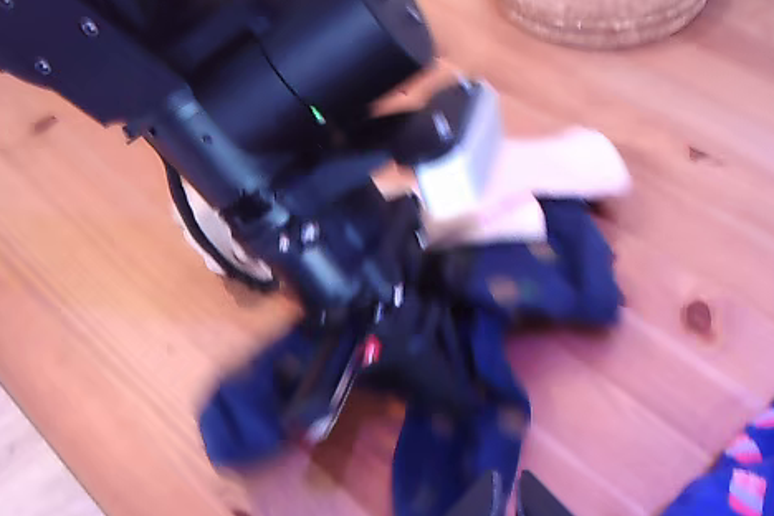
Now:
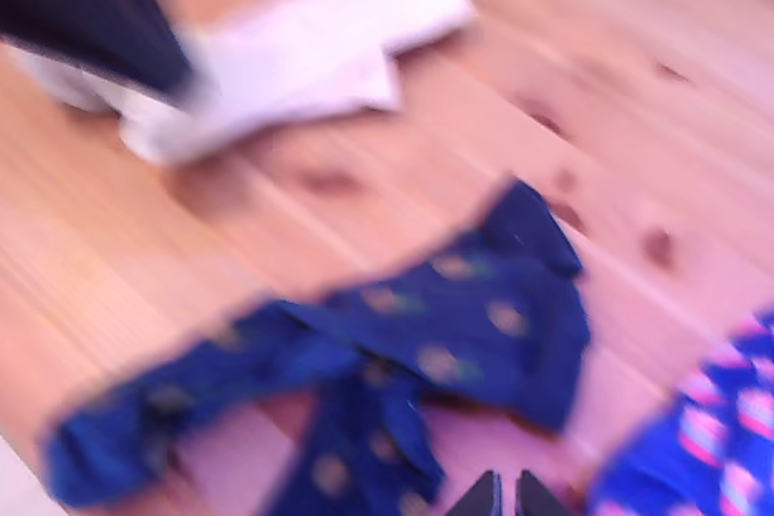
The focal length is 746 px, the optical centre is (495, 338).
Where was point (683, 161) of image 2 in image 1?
[719, 236]
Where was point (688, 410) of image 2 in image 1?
[736, 473]
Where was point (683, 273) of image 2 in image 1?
[725, 343]
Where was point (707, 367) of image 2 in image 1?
[751, 431]
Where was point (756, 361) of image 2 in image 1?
out of view
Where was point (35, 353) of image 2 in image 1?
[123, 426]
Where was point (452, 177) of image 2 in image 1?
hidden
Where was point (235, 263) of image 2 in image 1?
hidden
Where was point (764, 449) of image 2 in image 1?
out of view
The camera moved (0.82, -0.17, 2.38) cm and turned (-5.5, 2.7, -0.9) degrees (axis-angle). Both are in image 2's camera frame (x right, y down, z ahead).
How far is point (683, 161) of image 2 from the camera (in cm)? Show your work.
Same point in image 1: (719, 236)
Lens distortion: small
Corrected for the turn = (719, 236) rotated by (5.5, -2.7, 0.9) degrees = (687, 167)
Shift in y = 167 - 161 = 6 px, too small to triangulate
Depth by eye: about 43.7 cm
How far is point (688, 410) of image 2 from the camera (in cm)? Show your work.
Same point in image 1: (736, 473)
Lens distortion: small
Corrected for the turn = (736, 473) rotated by (5.5, -2.7, 0.9) degrees = (693, 402)
Shift in y = 402 - 410 = -8 px, too small to triangulate
Depth by eye: about 30.7 cm
